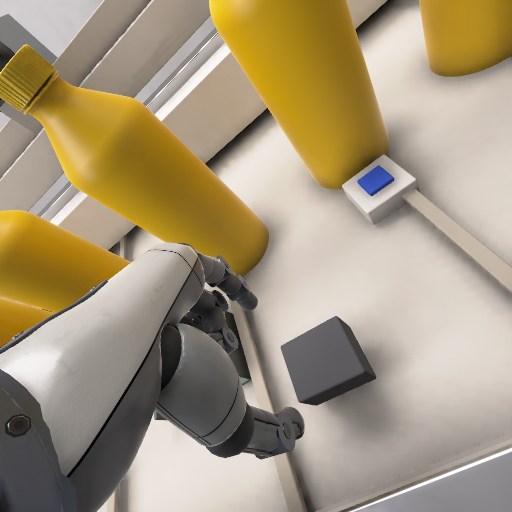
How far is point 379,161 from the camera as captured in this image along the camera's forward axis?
33.5 centimetres

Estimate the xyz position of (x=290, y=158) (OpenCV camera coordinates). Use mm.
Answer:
(58, -165, 477)

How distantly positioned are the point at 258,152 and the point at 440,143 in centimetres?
30.6

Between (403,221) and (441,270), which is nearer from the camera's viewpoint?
(441,270)

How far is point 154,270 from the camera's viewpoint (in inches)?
4.30

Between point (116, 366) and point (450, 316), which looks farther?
point (450, 316)

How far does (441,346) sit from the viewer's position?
0.798 feet

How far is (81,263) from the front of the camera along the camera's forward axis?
0.377m

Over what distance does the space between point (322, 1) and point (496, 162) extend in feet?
0.746

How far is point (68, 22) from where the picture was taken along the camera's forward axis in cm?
239.6

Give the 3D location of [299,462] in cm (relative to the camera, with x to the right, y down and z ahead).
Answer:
(4.1, 19.4, 26.5)

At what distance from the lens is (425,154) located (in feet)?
1.101

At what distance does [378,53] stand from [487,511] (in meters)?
0.581

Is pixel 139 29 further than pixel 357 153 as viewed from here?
Yes

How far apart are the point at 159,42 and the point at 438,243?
618 mm

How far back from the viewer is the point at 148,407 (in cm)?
7.8

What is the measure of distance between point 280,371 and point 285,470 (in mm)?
89

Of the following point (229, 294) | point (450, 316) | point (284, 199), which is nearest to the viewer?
point (229, 294)

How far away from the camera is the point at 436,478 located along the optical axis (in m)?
0.099

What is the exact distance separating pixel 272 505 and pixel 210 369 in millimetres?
256

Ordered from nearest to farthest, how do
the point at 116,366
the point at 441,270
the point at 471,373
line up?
the point at 116,366, the point at 471,373, the point at 441,270

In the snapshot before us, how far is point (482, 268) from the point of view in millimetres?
240

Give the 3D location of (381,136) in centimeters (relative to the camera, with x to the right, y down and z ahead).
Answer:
(15.2, -14.5, 34.2)
